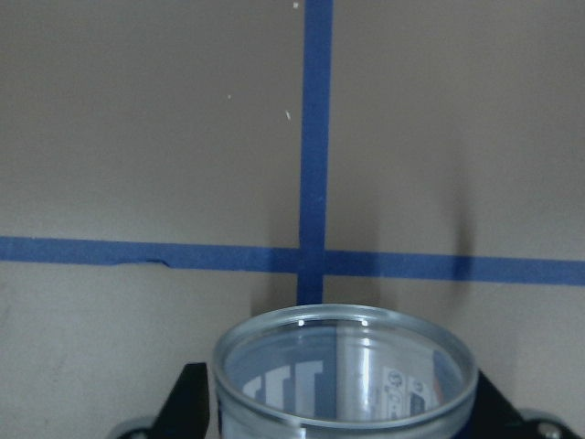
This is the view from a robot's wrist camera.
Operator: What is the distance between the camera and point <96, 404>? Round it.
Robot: Point <96, 404> has a depth from the camera of 18 cm.
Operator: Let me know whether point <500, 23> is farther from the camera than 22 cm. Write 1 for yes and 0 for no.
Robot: 0
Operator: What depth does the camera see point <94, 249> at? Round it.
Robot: Along the camera's viewing axis, point <94, 249> is 17 cm out.
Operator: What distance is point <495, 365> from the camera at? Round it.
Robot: The depth of point <495, 365> is 17 cm.
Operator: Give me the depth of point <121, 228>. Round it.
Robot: In camera coordinates, point <121, 228> has a depth of 17 cm.
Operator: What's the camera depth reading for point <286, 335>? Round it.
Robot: The camera sees point <286, 335> at a depth of 16 cm.
